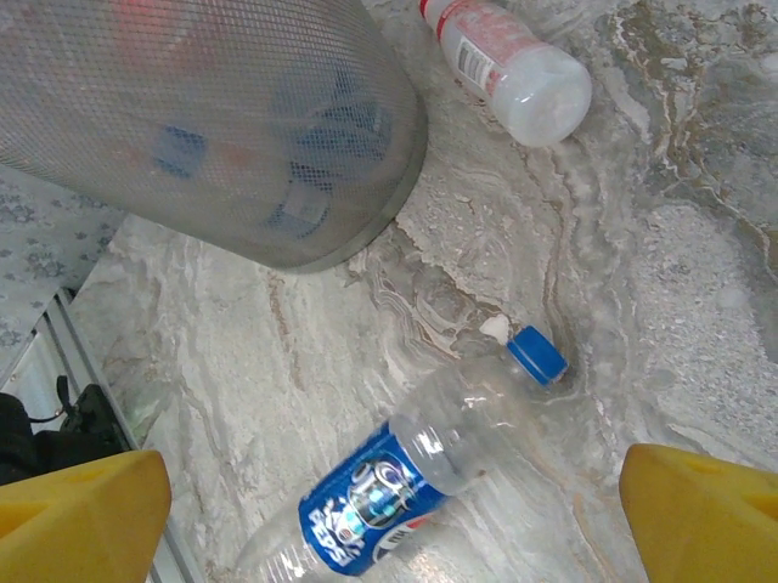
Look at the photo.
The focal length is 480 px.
(1) Which side of the image, left or right, is nearer to the blue cap at <530, 346>?
Solution: Right
(2) If you had to point to where the blue cap at <530, 346> is, would you point left or right of centre?
Solution: Right
